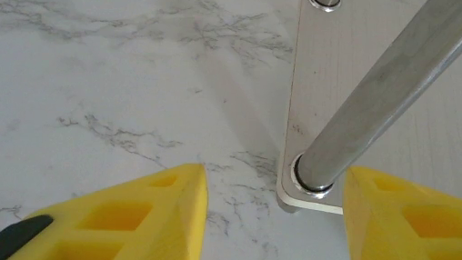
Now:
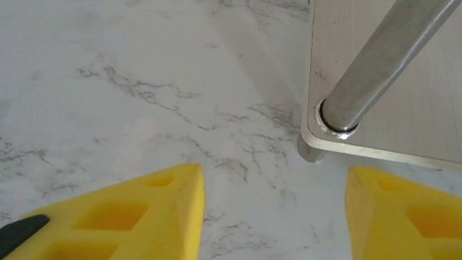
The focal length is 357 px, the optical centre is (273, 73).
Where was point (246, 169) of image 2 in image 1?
[227, 222]
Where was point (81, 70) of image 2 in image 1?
[61, 119]
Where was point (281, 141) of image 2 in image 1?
[263, 191]
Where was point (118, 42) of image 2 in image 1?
[100, 88]
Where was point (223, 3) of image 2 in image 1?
[208, 45]
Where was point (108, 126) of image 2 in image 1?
[87, 179]
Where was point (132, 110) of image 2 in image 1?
[112, 161]
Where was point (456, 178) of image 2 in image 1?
hidden
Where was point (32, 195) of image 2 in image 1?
hidden
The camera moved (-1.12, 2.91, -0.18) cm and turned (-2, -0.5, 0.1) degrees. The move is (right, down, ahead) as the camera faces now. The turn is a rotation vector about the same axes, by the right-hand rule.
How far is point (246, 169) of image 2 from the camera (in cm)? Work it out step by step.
Match in image 1: (227, 222)
Lens distortion: small
Without the rotation = (227, 222) rotated by (2, 0.5, -0.1) degrees = (231, 207)
Parallax in y = 207 - 169 = 38 px
Pixels from centre = 207 - 73 = 134 px
Depth = (focal length * move down - pixels from centre * move ahead) / parallax = (357 * 2.91 - 134 * (-0.18)) / 38 = (1038.87 - (-24.12)) / 38 = 1062.99 / 38 = 28.0 cm
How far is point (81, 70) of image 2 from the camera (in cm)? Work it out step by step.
Match in image 1: (61, 119)
Lens distortion: small
Without the rotation = (61, 119) rotated by (2, 0.5, -0.1) degrees = (66, 107)
Parallax in y = 107 - 70 = 37 px
Pixels from centre = 107 - 73 = 34 px
Depth = (focal length * move down - pixels from centre * move ahead) / parallax = (357 * 2.91 - 34 * (-0.18)) / 37 = (1038.87 - (-6.12)) / 37 = 1044.99 / 37 = 28.2 cm
